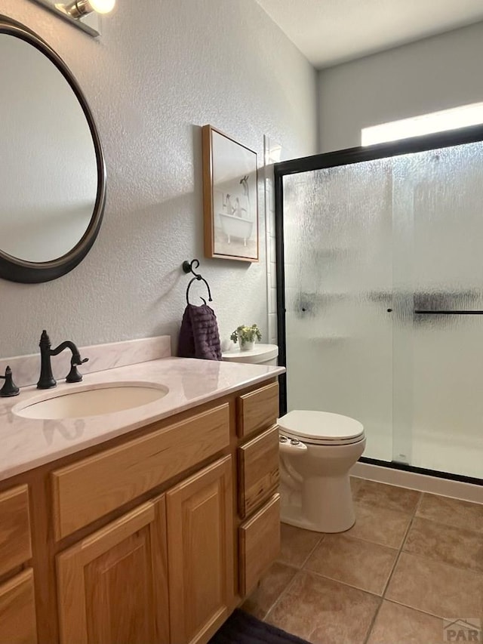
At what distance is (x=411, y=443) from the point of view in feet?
7.86

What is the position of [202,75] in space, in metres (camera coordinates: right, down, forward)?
(-0.18, -1.14, 1.96)

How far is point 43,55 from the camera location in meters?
1.27

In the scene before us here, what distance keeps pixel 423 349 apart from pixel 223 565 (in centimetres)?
167

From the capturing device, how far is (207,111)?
2.00m

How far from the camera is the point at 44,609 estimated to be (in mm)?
751

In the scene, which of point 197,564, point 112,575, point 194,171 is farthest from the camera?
point 194,171

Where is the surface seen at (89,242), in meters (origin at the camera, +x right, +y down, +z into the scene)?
(-0.50, -0.26, 1.40)

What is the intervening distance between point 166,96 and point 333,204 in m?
1.21

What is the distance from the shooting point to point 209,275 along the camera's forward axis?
2.04 m

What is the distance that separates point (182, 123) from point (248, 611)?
190 centimetres

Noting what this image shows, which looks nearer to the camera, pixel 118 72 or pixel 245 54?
pixel 118 72

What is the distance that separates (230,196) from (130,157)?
0.65 m

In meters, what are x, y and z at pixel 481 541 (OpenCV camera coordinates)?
(1.01, 0.92, 1.78)

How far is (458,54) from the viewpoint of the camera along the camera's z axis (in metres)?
2.70

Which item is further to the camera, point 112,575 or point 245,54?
point 245,54

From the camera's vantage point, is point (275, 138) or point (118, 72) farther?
point (275, 138)

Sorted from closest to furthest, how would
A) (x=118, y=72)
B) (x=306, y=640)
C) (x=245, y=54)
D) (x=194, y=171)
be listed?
(x=306, y=640) < (x=118, y=72) < (x=194, y=171) < (x=245, y=54)

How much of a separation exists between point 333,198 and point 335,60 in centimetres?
121

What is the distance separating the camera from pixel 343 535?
1.86 meters

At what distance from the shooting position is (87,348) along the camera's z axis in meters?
1.41

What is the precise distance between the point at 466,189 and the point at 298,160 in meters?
0.94

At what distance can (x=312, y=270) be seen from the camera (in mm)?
2652
